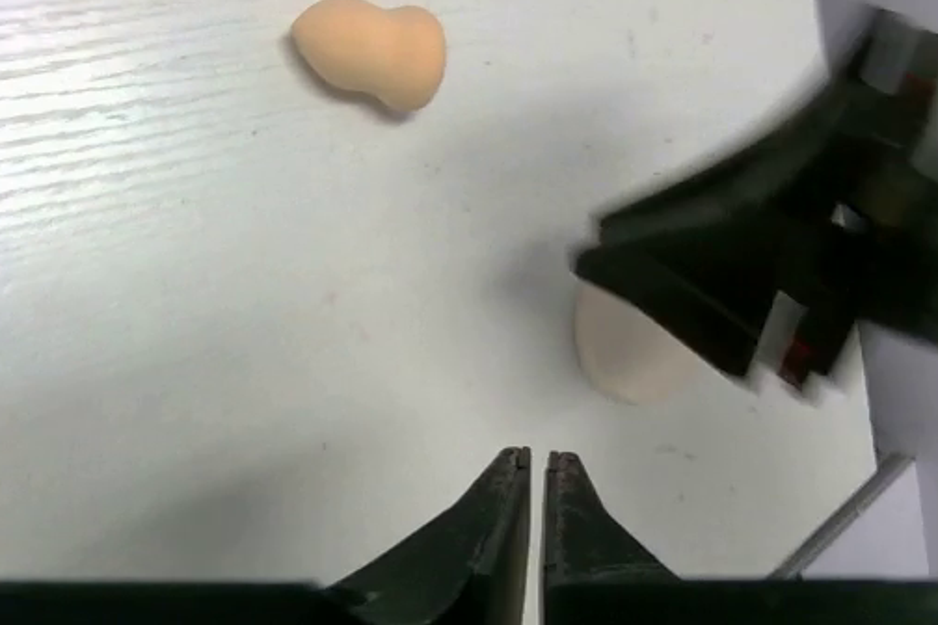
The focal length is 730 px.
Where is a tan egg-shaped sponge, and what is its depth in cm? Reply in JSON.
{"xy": [365, 49], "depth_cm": 27.1}
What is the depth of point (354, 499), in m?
0.32
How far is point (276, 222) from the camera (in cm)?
28.6
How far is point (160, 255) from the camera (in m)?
0.26
